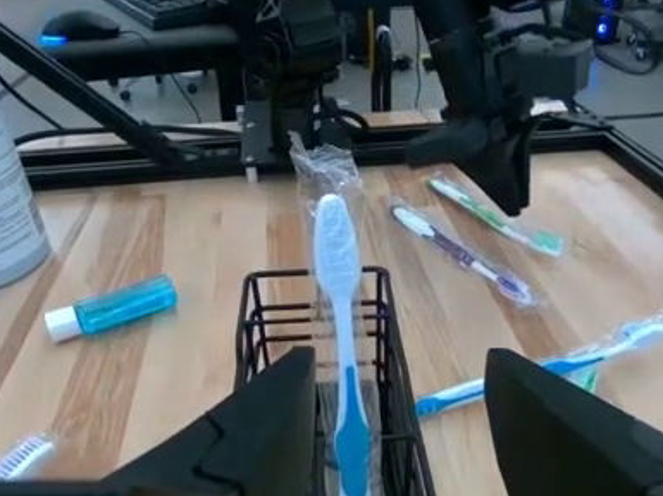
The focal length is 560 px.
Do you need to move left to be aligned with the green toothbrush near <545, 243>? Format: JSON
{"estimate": false}

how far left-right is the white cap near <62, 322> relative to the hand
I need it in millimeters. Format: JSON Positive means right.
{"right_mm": -214}

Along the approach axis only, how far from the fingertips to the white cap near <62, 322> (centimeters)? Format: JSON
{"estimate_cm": 26.1}

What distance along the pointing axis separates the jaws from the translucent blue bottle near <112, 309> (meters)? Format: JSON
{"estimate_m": 0.274}

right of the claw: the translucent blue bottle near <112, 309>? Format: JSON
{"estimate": false}

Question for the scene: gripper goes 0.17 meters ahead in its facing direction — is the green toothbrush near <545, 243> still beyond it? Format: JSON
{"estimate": true}

